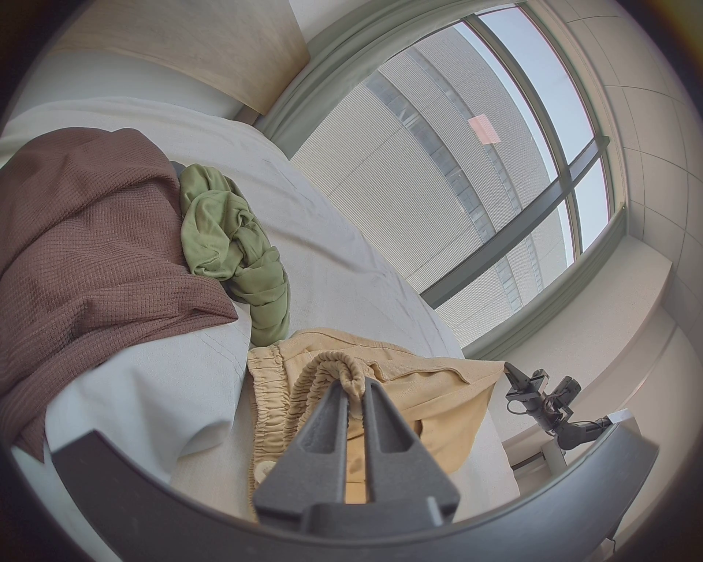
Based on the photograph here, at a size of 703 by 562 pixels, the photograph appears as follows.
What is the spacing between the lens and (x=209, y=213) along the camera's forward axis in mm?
134

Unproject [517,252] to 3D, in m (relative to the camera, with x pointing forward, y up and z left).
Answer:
(1.203, 0.234, -1.316)

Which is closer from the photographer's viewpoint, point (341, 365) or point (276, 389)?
point (341, 365)

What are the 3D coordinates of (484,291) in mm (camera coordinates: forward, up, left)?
(1356, -76, -1085)

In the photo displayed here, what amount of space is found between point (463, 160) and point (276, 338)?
1.41m

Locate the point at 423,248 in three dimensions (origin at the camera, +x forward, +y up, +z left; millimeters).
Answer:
(1279, 236, -506)

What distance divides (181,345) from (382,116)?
1282mm

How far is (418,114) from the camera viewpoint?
0.85 metres

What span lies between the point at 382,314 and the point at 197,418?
43.4cm

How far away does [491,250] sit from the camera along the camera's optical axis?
1.20 m

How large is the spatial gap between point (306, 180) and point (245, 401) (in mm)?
909

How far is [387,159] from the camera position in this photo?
991 mm

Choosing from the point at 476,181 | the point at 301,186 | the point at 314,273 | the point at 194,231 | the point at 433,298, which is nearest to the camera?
the point at 194,231

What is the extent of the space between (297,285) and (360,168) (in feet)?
3.27

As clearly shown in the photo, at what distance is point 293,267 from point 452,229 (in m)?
1.27

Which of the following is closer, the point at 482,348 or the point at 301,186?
the point at 301,186

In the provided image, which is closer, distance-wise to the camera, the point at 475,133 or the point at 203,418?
the point at 203,418

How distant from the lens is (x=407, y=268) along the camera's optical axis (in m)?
1.35

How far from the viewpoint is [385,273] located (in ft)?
2.65

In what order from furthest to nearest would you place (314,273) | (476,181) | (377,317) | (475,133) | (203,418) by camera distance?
(476,181), (475,133), (377,317), (314,273), (203,418)

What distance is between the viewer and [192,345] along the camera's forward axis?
0.295 feet

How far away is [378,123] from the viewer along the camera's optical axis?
2.906 feet

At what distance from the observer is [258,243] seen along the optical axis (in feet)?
0.58
